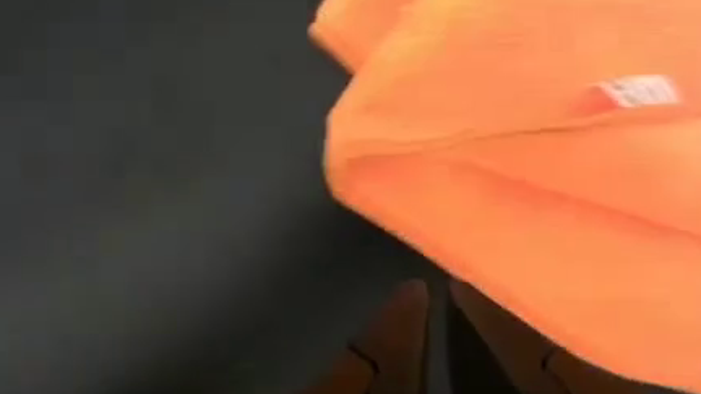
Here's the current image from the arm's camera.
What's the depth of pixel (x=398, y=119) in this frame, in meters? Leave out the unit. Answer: 0.165
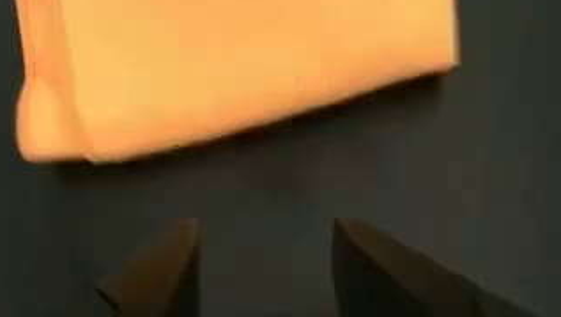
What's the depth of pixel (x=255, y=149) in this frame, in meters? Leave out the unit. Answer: 0.215
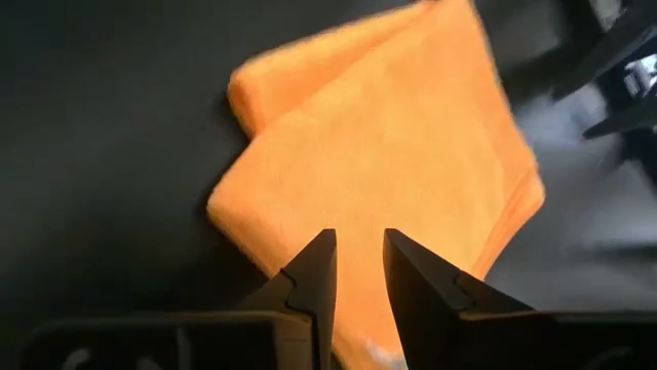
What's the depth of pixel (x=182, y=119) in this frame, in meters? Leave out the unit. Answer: 0.136
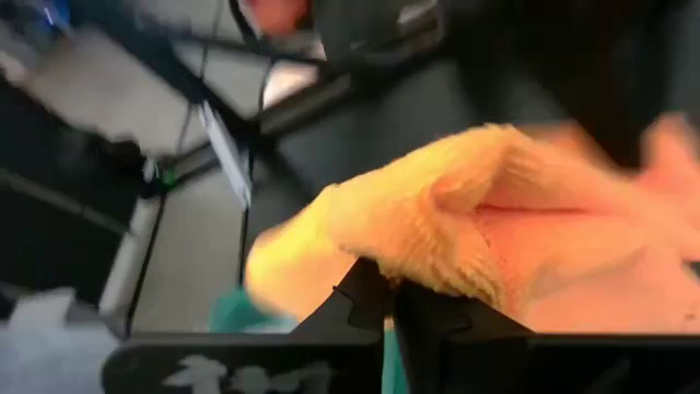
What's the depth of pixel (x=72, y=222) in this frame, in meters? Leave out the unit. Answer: 2.037
